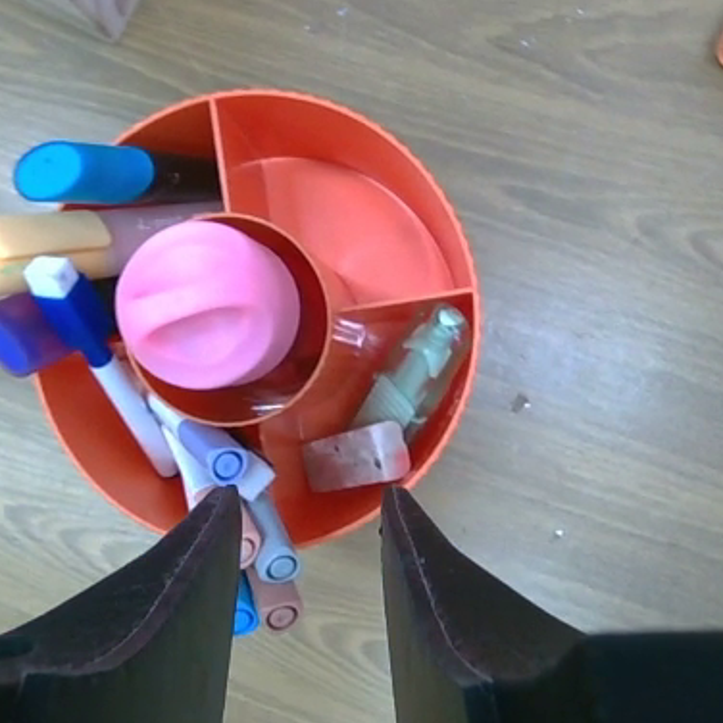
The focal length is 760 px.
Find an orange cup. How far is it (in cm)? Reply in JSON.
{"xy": [447, 391], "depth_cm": 25.6}
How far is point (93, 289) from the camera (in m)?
0.23
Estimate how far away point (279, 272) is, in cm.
19.3
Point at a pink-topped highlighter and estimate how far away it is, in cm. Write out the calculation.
Pixel: (206, 304)
Edges: (128, 261), (284, 355)
Size in the image = sqrt((284 - 128)**2 + (355 - 261)**2) = 182 px
True size ~ 4.5 cm
Depth = focal length * true size / size in the image = 760 * 4.5 / 182 = 18.8 cm
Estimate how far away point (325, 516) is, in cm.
26.7
